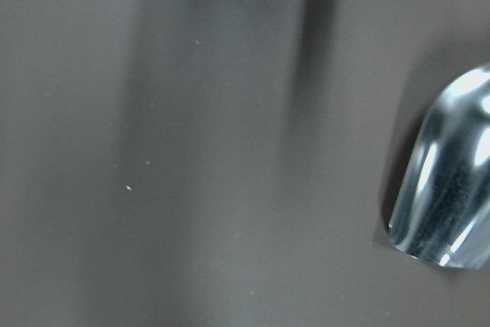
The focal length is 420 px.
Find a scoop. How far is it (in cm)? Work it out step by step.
Position in the image: (448, 219)
Opposite edges: (447, 87), (447, 266)
Apparent size = 266 − 87 = 179 px
Physical size ≈ 12.7 cm
Distance from the camera = focal length × physical size / apparent size = 420 × 12.7 / 179 = 29.8 cm
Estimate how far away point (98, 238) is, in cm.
30.9
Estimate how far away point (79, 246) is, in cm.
30.9
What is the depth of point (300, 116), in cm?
30.9
